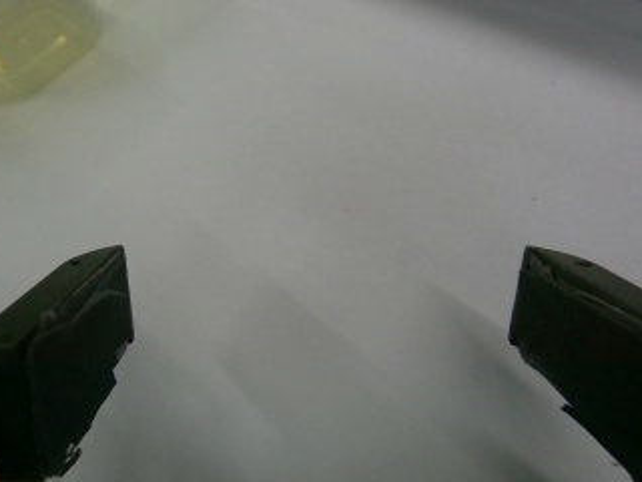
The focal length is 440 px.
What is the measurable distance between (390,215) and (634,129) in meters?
0.08

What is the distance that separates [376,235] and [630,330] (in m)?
0.08

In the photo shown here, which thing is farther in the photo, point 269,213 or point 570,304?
point 269,213

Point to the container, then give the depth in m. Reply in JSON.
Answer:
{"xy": [19, 45], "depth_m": 0.191}

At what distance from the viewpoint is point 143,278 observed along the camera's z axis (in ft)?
0.45

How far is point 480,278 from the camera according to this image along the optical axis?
12.9cm

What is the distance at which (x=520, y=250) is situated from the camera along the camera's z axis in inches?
5.20

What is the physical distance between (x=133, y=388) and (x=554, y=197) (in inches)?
5.43

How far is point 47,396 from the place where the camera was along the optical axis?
5.8 cm

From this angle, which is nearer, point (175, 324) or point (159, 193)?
point (175, 324)

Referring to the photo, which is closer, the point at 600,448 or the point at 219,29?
the point at 600,448

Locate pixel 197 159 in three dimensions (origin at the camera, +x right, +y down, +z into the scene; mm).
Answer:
(-45, -29, 155)

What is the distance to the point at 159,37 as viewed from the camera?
0.19 m

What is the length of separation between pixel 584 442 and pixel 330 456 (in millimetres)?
61

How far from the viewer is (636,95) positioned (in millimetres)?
153

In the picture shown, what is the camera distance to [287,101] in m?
0.16

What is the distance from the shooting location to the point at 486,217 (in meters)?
0.14

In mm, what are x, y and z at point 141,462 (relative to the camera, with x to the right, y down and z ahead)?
(-48, 60, 113)
